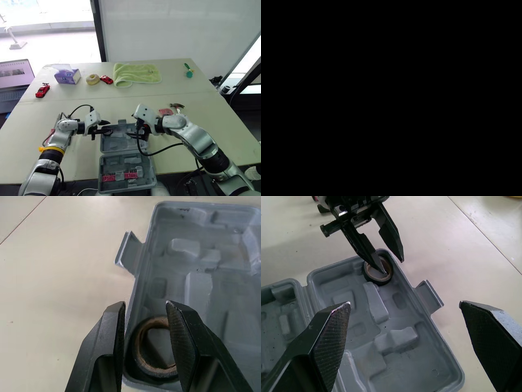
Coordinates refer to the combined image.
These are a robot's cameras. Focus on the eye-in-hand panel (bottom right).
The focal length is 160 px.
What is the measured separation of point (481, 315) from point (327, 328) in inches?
2.89

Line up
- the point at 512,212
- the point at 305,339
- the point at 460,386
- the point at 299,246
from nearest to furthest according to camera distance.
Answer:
the point at 305,339 < the point at 460,386 < the point at 299,246 < the point at 512,212

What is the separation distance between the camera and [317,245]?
0.255 metres

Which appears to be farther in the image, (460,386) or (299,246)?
(299,246)

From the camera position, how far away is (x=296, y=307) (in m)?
0.194

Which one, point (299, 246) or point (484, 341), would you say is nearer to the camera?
point (484, 341)

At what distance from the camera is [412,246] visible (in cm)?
26.3

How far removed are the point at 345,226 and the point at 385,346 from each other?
0.145m

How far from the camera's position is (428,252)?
0.855ft

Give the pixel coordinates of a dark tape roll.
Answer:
[378, 271]

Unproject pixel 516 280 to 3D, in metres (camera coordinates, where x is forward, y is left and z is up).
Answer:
(0.248, -0.195, 0.024)

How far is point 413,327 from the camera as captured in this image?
7.62 inches

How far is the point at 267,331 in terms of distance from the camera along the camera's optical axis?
18.4cm

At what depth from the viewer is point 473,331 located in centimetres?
8.8

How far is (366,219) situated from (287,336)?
169 millimetres

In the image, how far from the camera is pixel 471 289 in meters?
0.234

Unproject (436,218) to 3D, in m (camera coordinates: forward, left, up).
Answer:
(0.301, -0.084, 0.144)

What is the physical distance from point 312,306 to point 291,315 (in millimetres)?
29
